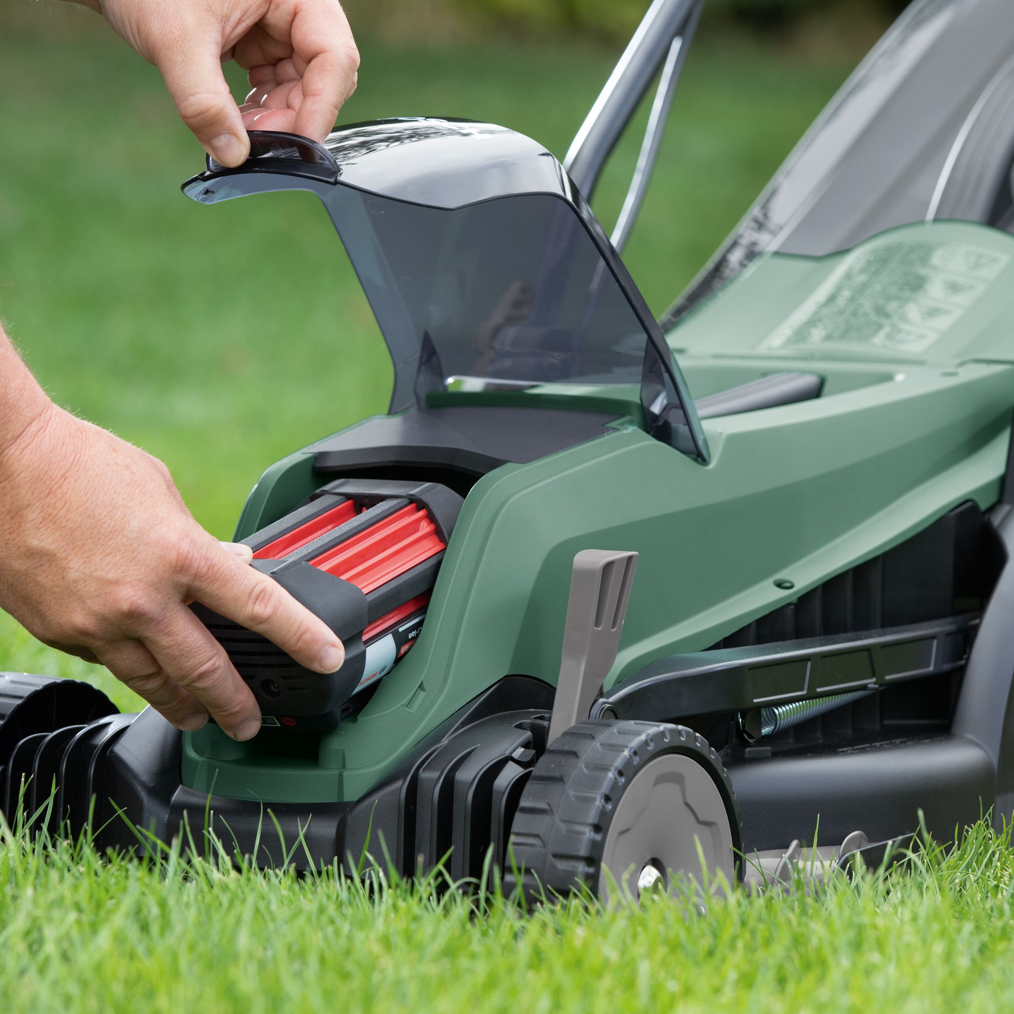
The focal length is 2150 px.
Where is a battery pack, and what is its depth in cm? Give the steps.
Location: (346, 590)
Opposite edges: (262, 722), (414, 482)
Size in the image = sqrt((414 - 262)^2 + (722 - 482)^2) = 284 px
Actual size: about 13.1 cm
Distance = focal length * actual size / size in the image = 2150 * 13.1 / 284 = 99.2 cm
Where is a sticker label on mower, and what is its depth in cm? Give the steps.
Location: (891, 296)
Opposite edges: (759, 345), (1009, 259)
Size in the image = sqrt((1009 - 759)^2 + (345 - 259)^2) = 264 px
Actual size: about 16.7 cm
Distance = focal length * actual size / size in the image = 2150 * 16.7 / 264 = 136.0 cm
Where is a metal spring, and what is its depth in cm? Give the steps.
Location: (801, 711)
Opposite edges: (740, 727), (876, 689)
Size in the image = sqrt((876 - 740)^2 + (727 - 689)^2) = 141 px
Actual size: about 7.5 cm
Distance = focal length * actual size / size in the image = 2150 * 7.5 / 141 = 114.4 cm
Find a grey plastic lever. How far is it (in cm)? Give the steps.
Location: (590, 630)
Opposite edges: (551, 740), (610, 551)
Size in the image = sqrt((610 - 551)^2 + (740 - 551)^2) = 198 px
Actual size: about 9.0 cm
Distance = focal length * actual size / size in the image = 2150 * 9.0 / 198 = 97.7 cm
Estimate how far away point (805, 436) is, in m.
1.160
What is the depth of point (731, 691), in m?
1.062
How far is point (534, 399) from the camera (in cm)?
112.4
